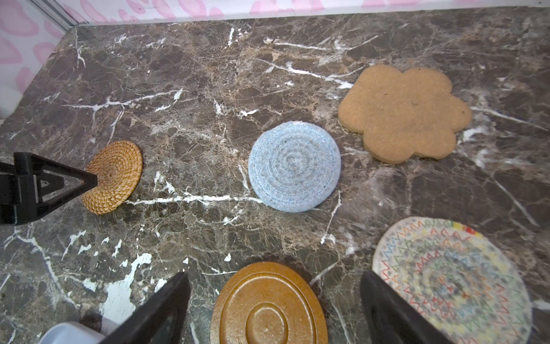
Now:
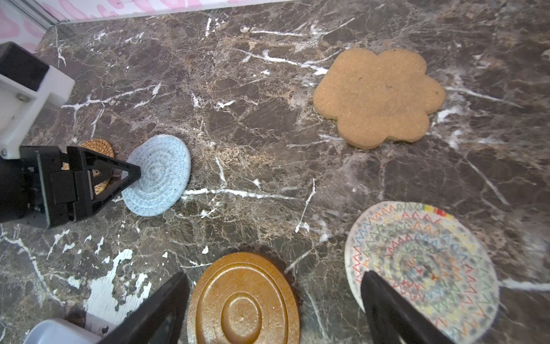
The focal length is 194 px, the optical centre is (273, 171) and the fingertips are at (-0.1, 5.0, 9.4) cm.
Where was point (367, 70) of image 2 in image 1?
[392, 86]
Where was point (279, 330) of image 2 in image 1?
[306, 343]
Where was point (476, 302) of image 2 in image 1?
[509, 323]
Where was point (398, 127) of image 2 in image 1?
[425, 144]
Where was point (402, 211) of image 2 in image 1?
[431, 227]
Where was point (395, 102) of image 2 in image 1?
[421, 119]
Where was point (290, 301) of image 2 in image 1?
[318, 314]
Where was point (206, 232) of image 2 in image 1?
[228, 239]
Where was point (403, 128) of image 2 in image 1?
[429, 145]
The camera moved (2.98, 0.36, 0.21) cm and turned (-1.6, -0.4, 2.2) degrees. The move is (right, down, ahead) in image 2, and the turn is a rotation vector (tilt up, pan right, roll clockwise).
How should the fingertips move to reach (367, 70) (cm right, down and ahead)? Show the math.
Same point in image 1: (392, 86)
Lens distortion: small
Without the rotation = (392, 86) rotated by (1.6, 0.4, -2.2) degrees = (392, 74)
Disparity in x = 392 - 367 = 25 px
Pixels from centre = 392 - 273 = 119 px
Depth = (focal length × move right - pixels from centre × move ahead) / disparity = (194 × 2.98 - 119 × 0.21) / 25 = (578.12 - 24.99) / 25 = 553.13 / 25 = 22.1 cm
Right of the camera ≈ 10.8 cm
Down from the camera ≈ -10.9 cm
From the fingertips = (right, down, depth) - fingertips = (10.8, -10.9, 22.1) - (-0.1, 5.0, 9.4) = (10.9, -15.9, 12.7) cm
Is that point where the fingertips would close? no
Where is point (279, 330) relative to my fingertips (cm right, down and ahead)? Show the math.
Same point in image 1: (306, 343)
Lens distortion: small
Without the rotation = (306, 343) rotated by (1.6, 0.4, -2.2) degrees = (313, 332)
Disparity in x = 313 - 279 = 34 px
Pixels from centre = 313 - 273 = 40 px
Depth = (focal length × move right - pixels from centre × move ahead) / disparity = (194 × 2.98 - 40 × 0.21) / 34 = (578.12 - 8.4) / 34 = 569.72 / 34 = 16.8 cm
Right of the camera ≈ 0.5 cm
Down from the camera ≈ 12.9 cm
From the fingertips = (right, down, depth) - fingertips = (0.5, 12.9, 16.8) - (-0.1, 5.0, 9.4) = (0.6, 7.9, 7.4) cm
Is that point where the fingertips would close? no
